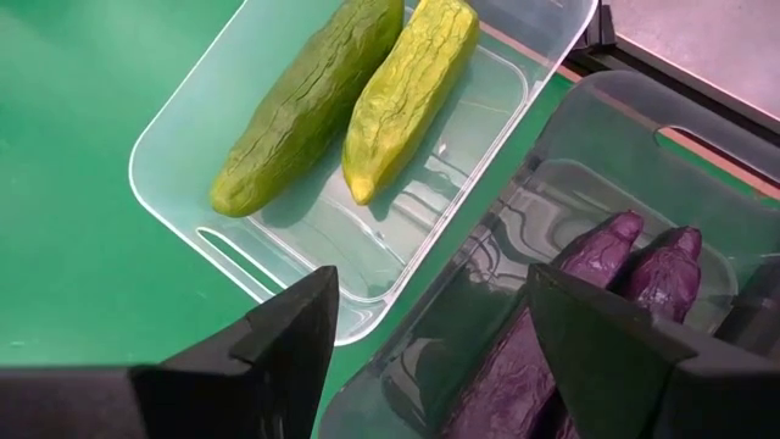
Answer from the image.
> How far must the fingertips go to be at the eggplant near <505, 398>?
9.7 centimeters
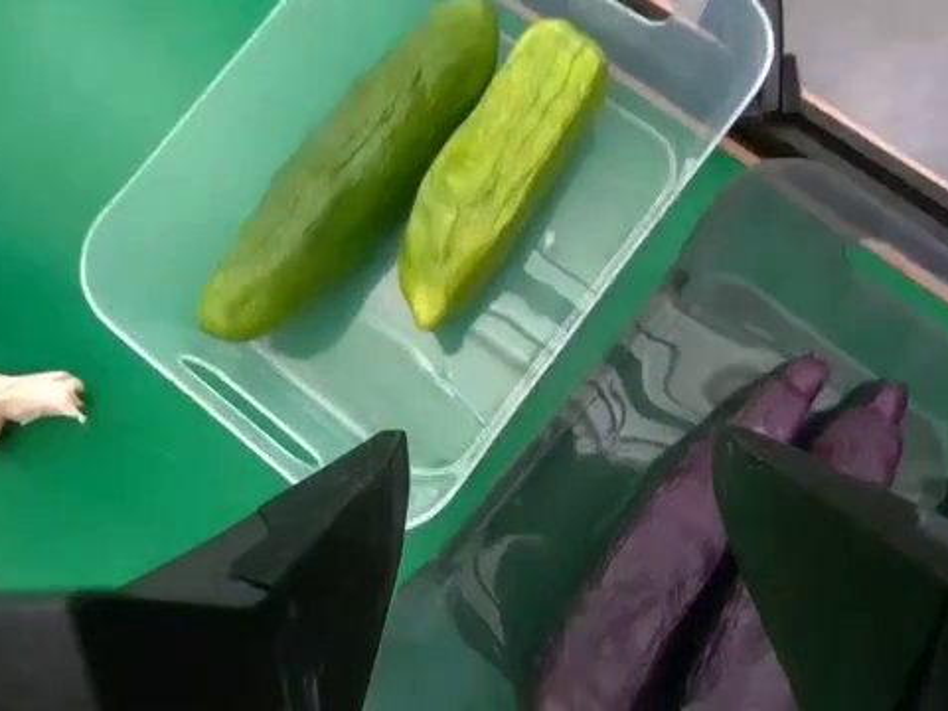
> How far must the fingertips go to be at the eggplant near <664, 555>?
11.1 centimeters
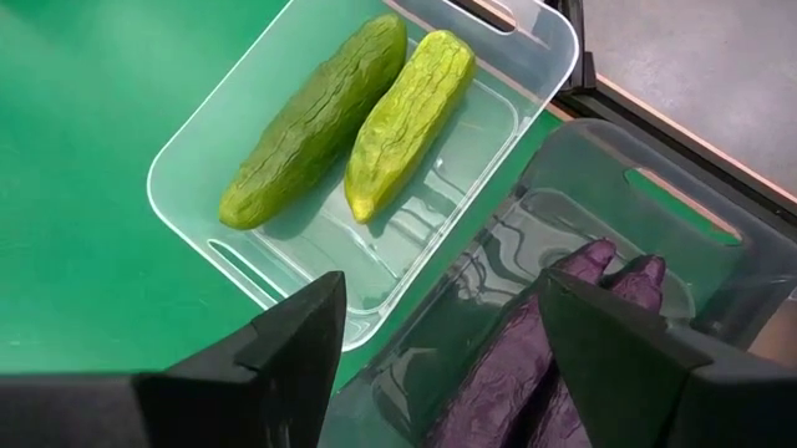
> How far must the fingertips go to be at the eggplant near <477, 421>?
11.9 centimeters
